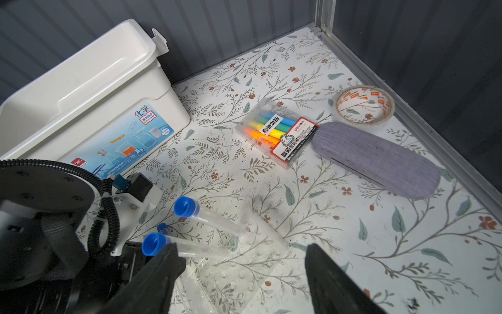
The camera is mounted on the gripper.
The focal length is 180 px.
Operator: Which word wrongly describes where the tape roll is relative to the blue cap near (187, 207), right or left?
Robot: left
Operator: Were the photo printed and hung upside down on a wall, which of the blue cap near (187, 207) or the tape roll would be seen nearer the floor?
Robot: the tape roll
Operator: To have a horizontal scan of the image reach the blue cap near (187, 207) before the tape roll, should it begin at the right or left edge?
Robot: left
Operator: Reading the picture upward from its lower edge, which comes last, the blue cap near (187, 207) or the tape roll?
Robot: the tape roll
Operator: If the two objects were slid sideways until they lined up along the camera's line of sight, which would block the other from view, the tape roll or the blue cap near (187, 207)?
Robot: the blue cap
